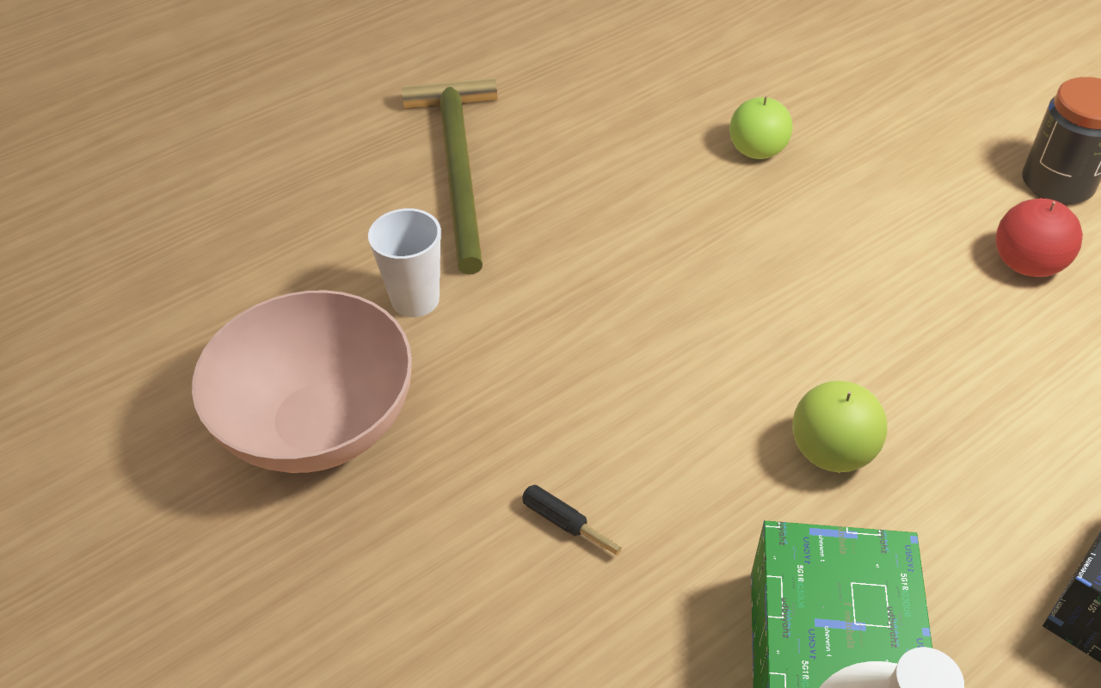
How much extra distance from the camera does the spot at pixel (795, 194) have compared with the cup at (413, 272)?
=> 163 mm
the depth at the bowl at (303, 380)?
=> 1012 mm
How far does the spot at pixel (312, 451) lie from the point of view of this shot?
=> 961 mm
